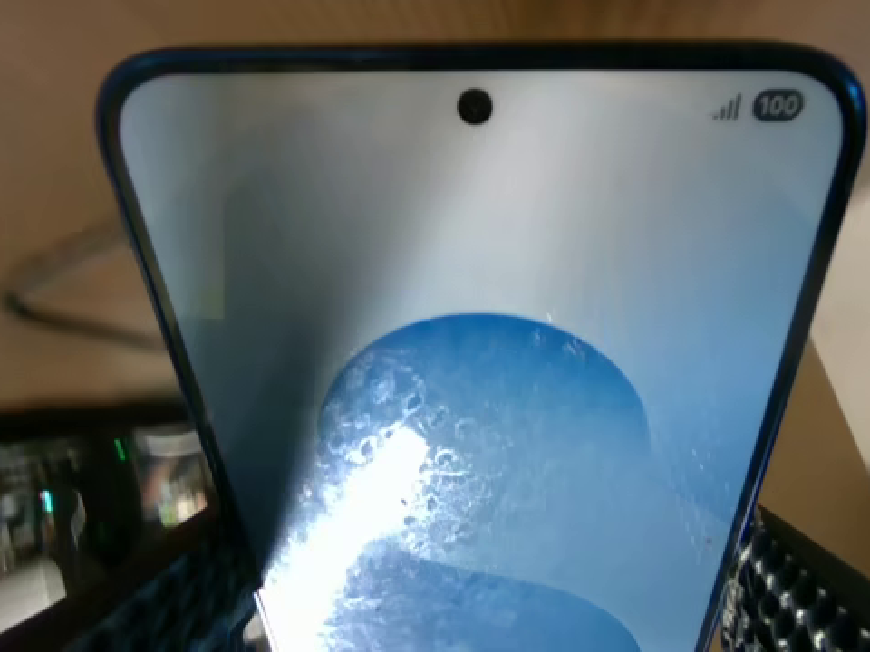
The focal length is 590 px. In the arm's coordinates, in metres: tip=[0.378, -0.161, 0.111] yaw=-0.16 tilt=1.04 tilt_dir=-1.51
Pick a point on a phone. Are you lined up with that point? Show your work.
Phone: pixel (488, 364)
Spot straight below the gripper: (486, 534)
Error right in the picture ≈ 0.010 m
Error up in the picture ≈ 0.028 m
Picture right, in the arm's axes = (cos(yaw), sin(yaw)) = (cos(-0.16), sin(-0.16)) = (0.987, -0.159)
Picture up, in the arm's axes = (-sin(yaw), cos(yaw)) = (0.159, 0.987)
Move = error right × picture right + error up × picture up = 0.010 × (0.987, -0.159) + 0.028 × (0.159, 0.987) = (0.014, 0.026) m
Goal = tip + move = (0.378, -0.161) + (0.014, 0.026) = (0.392, -0.135) m
Length of the move = √(0.014² + 0.026²) = 0.030 m
Lined up (within 0.02 m)? 0.030 ≥ 0.02, so no
